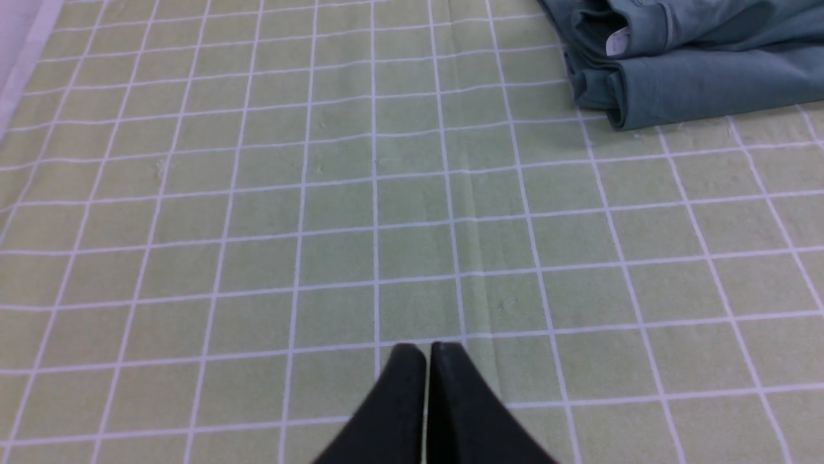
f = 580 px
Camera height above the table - 295 millimeters
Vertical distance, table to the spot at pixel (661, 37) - 47 millimeters
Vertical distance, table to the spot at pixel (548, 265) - 0 millimeters
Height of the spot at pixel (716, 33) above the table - 38 millimeters
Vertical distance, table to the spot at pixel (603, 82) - 28 millimeters
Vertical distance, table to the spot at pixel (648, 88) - 33 millimeters
